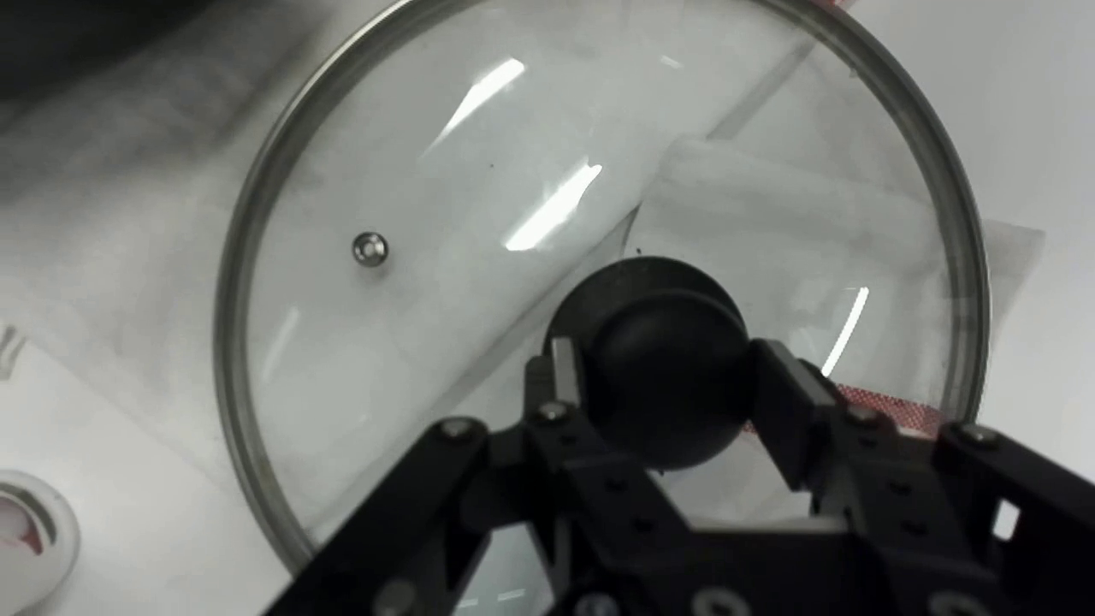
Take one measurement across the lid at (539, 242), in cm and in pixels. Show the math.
Physical size ~ 24.3 cm
Opposite edges: (218, 315), (952, 150)
Size in pixels = sqrt((952 - 218)**2 + (315 - 150)**2) = 752 px
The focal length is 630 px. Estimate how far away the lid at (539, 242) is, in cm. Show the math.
Depth = focal length * physical size / size in pixels = 630 * 24.3 / 752 = 20.4 cm
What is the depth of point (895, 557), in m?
0.081
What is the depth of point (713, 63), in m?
0.210
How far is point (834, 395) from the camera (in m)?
0.138
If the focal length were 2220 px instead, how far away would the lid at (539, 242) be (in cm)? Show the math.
Depth = focal length * physical size / size in pixels = 2220 * 24.3 / 752 = 71.7 cm
